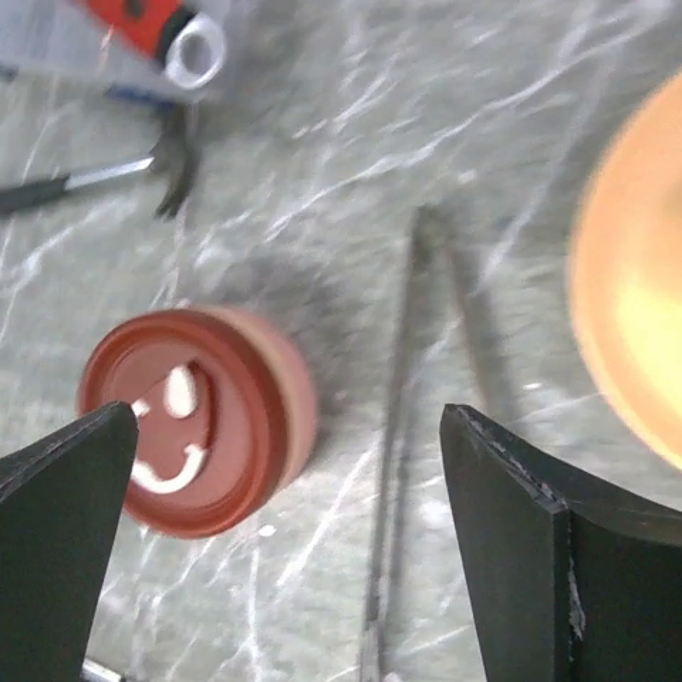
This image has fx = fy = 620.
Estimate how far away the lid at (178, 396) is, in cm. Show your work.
Physical span: about 10.7 cm
Opposite edges: (142, 317), (237, 522)
Apparent span = sqrt((237 - 142)^2 + (522 - 317)^2) = 226 px
Distance = focal length * physical span / apparent span = 620 * 10.7 / 226 = 29.4 cm
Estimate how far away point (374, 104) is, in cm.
31.9
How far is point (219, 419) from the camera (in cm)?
29.2
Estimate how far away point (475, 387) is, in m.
0.311
